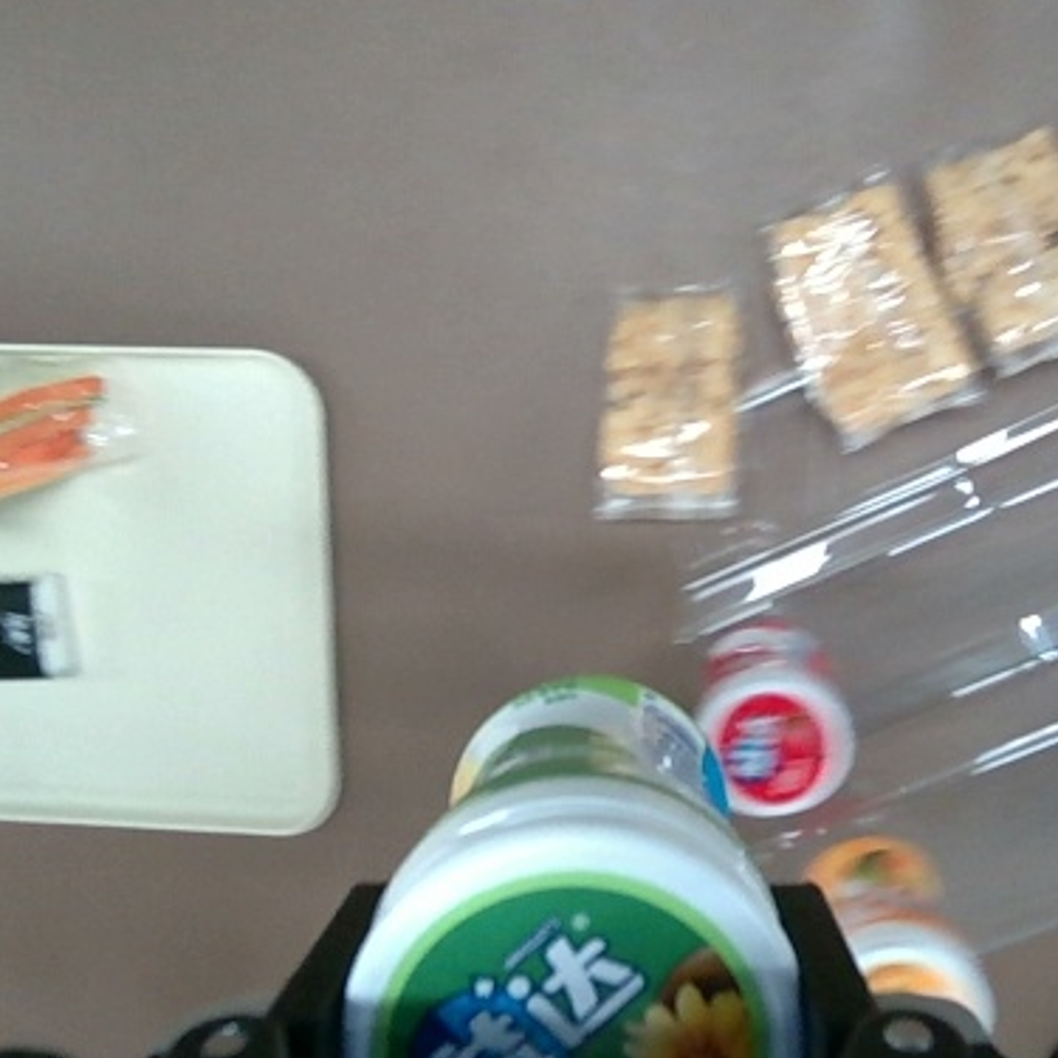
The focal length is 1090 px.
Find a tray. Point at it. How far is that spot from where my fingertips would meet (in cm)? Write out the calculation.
Where the fingertips would meet: pixel (596, 922), depth ≈ 15.5 cm
Tray: pixel (176, 664), depth ≈ 59.9 cm
Ahead = object depth − fingertip depth = 59.9 − 15.5 = 44.4 cm
Right of the fingertips ≈ -26.0 cm
Down from the fingertips ≈ 1.1 cm
Total distance = √(ahead² + right² + down²) = √(44.4² + (-26.0)² + 1.1²) = 51.5 cm
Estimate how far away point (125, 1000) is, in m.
0.644
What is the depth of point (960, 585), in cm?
56.2
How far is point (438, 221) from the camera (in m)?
0.545
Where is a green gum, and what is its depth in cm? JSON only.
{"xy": [574, 1019], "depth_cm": 12.3}
